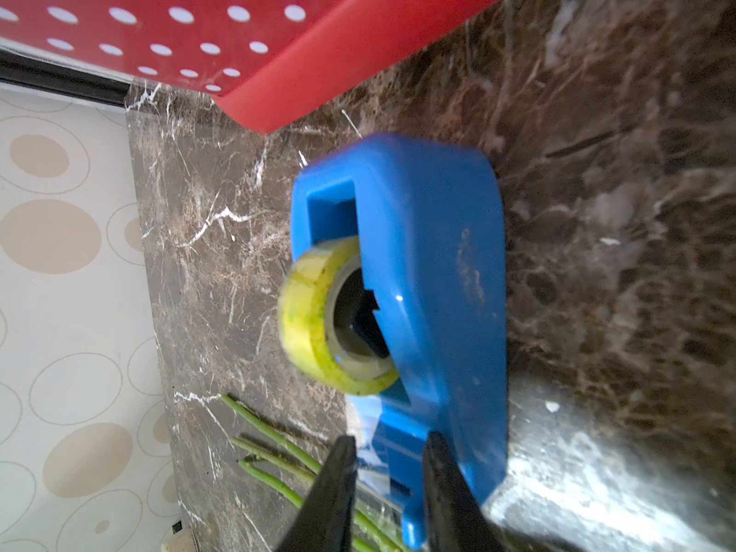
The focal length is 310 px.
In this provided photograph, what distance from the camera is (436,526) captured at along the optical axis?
0.070m

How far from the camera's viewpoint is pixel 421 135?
0.400 feet

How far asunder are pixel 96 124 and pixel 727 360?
2.461 ft

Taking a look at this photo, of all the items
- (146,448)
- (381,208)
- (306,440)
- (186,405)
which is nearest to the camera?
(381,208)

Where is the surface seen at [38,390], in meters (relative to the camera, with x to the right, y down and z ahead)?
(-0.490, 0.159, 0.497)

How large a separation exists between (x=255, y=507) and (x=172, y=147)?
0.357 meters

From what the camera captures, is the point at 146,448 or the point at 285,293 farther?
the point at 146,448

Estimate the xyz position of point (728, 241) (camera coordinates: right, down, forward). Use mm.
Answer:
(84, -7, 65)

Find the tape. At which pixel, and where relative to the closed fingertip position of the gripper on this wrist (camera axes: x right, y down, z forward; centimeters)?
(316, 320), offset (-2.0, -3.9, -1.5)

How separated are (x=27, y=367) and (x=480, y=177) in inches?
26.81

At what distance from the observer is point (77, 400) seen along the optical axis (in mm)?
526

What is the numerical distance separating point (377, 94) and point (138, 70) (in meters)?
0.096

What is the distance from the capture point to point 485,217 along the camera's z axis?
9.3 cm

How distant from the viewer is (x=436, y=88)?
115 millimetres

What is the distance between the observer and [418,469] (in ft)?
0.310

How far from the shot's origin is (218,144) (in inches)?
10.49

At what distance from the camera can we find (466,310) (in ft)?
0.287

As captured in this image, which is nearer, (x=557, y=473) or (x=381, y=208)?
(x=381, y=208)
